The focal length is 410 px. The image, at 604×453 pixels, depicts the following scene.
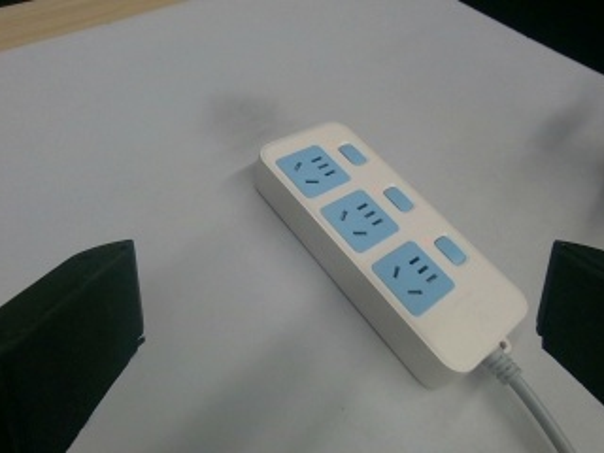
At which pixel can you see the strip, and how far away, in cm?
(393,246), 22.1 cm

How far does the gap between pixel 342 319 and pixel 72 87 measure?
248 millimetres

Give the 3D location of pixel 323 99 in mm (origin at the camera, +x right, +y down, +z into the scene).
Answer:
(18, -106, 341)

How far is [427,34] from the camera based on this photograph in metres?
0.450

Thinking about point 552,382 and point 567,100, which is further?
point 567,100

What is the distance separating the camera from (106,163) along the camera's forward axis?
0.839 ft

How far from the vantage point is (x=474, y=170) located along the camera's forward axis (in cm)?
32.3

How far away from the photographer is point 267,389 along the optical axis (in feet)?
0.634

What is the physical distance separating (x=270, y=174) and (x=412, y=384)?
0.137 metres

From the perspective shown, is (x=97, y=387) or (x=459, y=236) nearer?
(x=97, y=387)

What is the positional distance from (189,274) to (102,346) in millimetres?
151

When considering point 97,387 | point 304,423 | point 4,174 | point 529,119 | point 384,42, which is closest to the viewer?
point 97,387

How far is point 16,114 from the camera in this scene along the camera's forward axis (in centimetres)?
26.6

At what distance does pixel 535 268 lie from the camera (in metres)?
0.272

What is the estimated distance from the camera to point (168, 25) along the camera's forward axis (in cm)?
36.3

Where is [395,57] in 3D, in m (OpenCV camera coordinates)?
(0.093, -0.168, 0.406)

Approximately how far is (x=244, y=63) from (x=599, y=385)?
0.340m

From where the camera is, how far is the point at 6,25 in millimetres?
320
